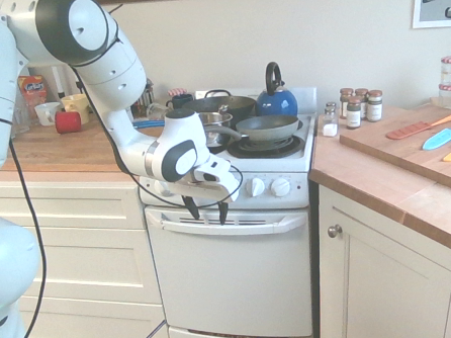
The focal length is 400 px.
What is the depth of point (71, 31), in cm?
51.4
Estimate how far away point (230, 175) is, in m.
0.996
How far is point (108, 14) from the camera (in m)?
0.653
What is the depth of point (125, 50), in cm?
67.7
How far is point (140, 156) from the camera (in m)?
0.874
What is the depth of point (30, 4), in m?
0.513
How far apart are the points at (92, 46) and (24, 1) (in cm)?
9.6
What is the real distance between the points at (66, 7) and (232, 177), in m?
0.579
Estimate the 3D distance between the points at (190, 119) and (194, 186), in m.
0.208
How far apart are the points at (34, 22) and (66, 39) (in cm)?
4.3
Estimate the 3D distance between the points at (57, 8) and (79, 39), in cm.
4.4
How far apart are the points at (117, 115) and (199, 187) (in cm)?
29.2
